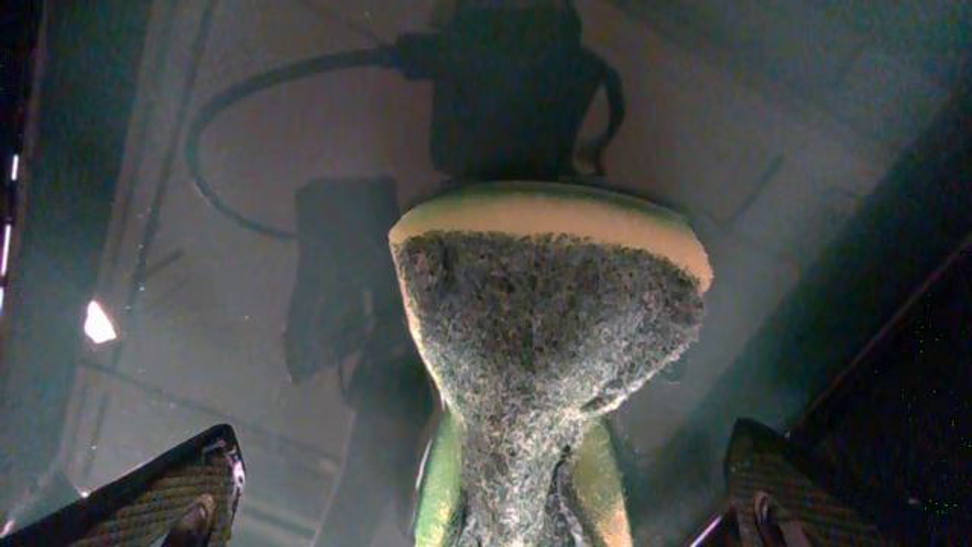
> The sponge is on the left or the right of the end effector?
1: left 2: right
2: right
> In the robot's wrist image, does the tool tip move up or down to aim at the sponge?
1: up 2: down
1: up
